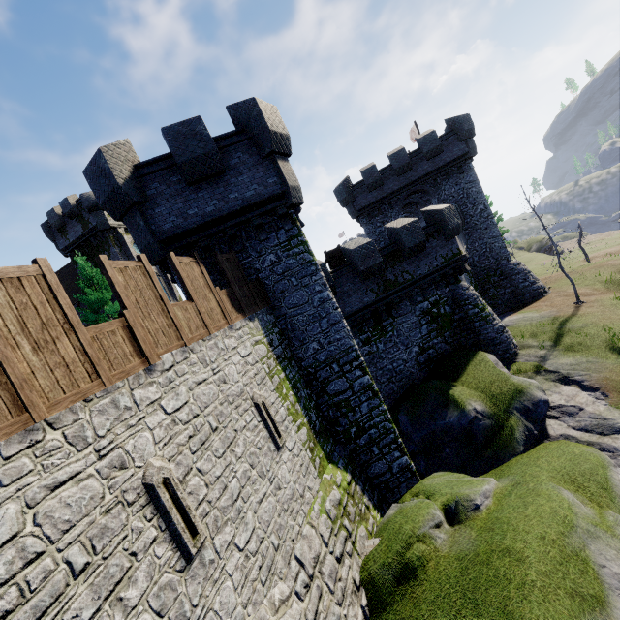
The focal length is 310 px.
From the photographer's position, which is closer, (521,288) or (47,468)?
(47,468)

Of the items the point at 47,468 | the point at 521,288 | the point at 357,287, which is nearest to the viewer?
the point at 47,468

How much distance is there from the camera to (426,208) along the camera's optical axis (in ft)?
61.8

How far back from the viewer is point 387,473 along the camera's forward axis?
12375 millimetres

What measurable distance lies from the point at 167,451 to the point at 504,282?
2791cm

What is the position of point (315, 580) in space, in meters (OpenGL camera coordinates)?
(0.12, -6.19, -7.08)

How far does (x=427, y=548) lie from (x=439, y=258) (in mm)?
14520

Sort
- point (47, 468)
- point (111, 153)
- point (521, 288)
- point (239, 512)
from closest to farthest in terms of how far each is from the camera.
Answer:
1. point (47, 468)
2. point (239, 512)
3. point (111, 153)
4. point (521, 288)

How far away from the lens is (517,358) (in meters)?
17.9

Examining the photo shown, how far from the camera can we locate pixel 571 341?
17078 mm

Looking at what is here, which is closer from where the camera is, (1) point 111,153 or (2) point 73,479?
(2) point 73,479

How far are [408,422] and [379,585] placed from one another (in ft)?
28.9

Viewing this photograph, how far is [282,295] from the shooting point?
456 inches

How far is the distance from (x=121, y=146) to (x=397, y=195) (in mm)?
22116

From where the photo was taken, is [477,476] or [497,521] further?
[477,476]

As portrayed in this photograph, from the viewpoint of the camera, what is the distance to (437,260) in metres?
18.4

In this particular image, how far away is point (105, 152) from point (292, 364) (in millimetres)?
8964

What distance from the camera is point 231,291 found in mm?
9336

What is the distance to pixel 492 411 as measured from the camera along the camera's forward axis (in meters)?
14.0

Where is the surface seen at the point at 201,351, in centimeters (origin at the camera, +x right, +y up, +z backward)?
(-252, -95, -716)

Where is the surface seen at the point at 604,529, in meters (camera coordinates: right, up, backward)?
(7.37, -5.48, -7.75)

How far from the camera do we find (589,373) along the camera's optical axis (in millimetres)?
14445

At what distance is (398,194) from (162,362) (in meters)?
25.6
